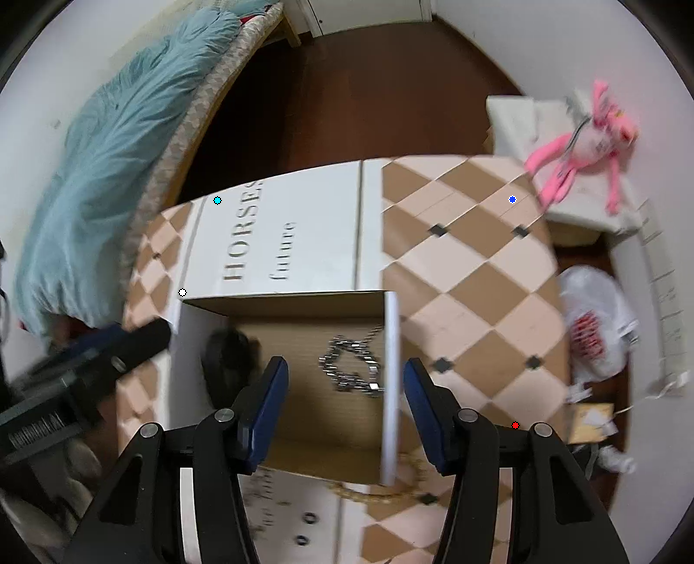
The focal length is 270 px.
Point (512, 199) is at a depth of 21.8 cm.
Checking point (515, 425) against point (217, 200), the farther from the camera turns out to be point (217, 200).
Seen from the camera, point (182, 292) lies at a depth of 29.1 cm.
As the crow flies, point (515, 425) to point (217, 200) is 41.8 cm.
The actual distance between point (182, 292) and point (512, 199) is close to 38.9 cm.
